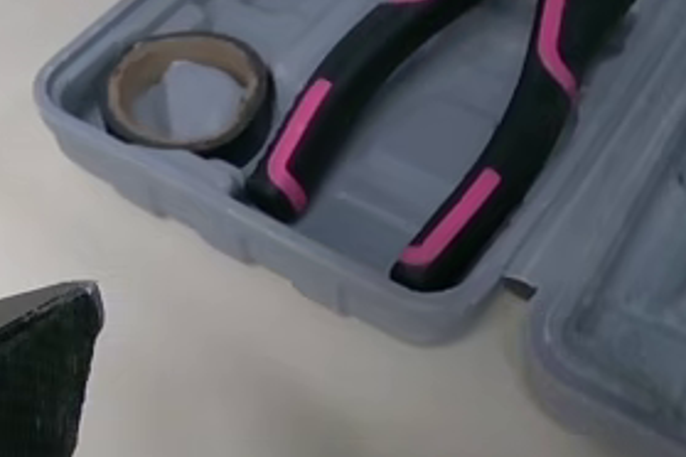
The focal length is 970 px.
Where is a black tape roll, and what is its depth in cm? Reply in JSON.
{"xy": [138, 72], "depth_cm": 24.2}
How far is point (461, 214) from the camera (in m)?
0.205
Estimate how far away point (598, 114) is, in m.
0.230
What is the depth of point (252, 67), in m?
0.240
